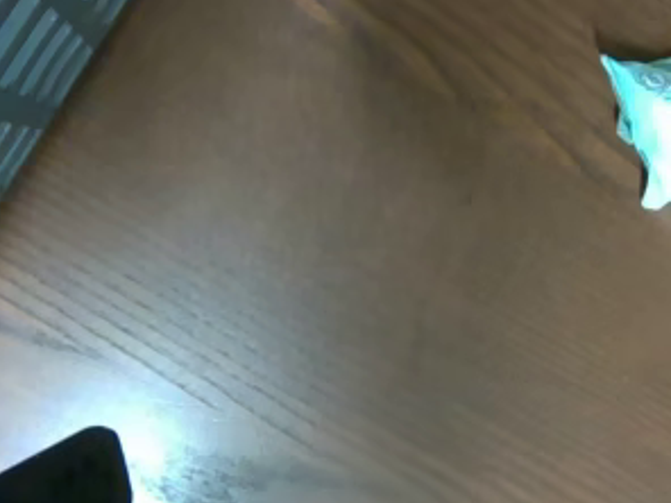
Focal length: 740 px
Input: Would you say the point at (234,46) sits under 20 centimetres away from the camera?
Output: nope
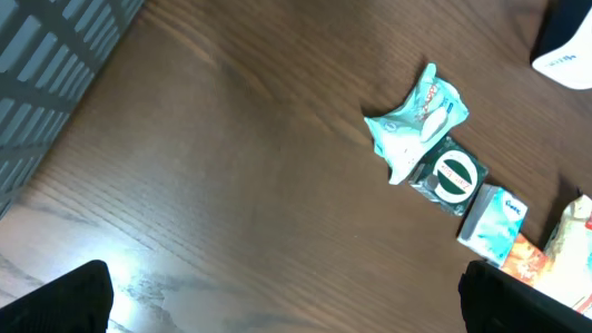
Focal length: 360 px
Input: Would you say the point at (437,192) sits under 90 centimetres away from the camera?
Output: yep
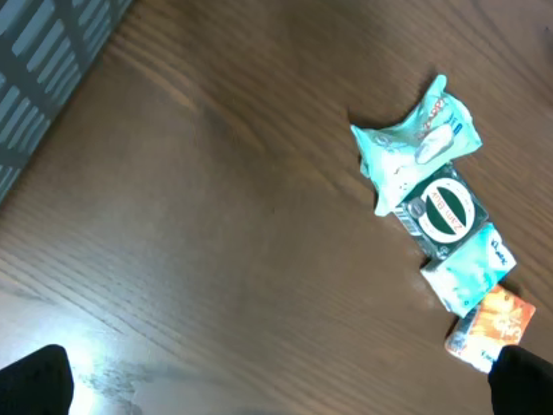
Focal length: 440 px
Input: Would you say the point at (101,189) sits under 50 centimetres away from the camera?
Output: yep
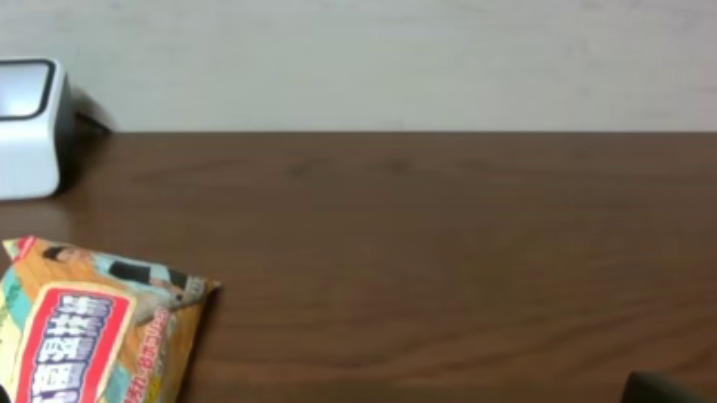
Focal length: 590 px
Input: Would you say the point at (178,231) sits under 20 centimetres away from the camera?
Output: nope
